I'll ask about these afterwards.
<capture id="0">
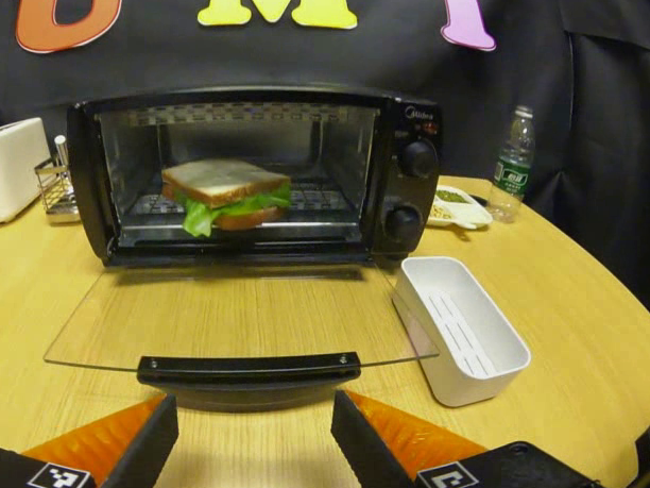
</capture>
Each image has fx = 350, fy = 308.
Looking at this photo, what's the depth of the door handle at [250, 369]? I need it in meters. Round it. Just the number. 0.19
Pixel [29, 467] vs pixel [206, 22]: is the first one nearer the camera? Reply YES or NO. YES
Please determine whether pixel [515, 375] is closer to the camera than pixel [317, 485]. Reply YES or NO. NO
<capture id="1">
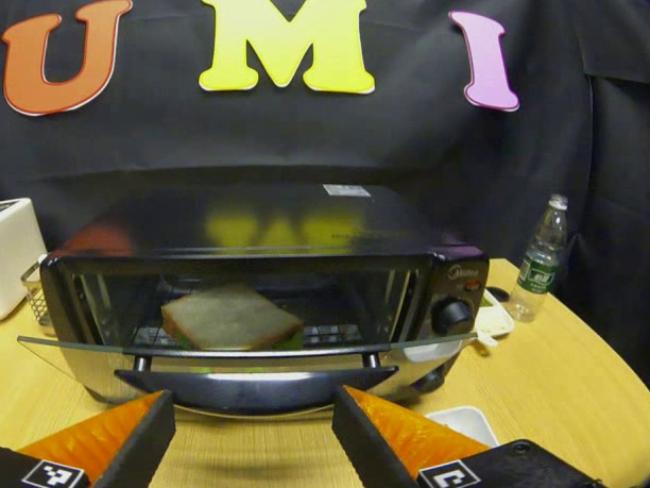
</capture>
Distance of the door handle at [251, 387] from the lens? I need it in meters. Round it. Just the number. 0.15
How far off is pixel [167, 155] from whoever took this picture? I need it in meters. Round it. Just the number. 0.57
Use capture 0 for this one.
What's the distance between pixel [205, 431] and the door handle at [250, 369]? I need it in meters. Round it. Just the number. 0.06
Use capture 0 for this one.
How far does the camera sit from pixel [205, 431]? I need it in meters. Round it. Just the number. 0.18
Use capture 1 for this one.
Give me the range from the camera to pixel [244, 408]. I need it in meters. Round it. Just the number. 0.14
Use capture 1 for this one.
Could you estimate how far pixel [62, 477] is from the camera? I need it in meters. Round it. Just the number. 0.05
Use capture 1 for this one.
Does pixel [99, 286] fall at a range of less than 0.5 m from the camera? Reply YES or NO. YES
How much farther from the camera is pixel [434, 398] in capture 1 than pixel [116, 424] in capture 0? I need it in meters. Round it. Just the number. 0.24
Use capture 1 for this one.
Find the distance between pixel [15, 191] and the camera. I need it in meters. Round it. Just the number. 0.49
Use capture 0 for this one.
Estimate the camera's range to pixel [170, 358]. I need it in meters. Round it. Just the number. 0.19
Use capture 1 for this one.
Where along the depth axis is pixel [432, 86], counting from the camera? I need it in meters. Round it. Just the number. 0.65
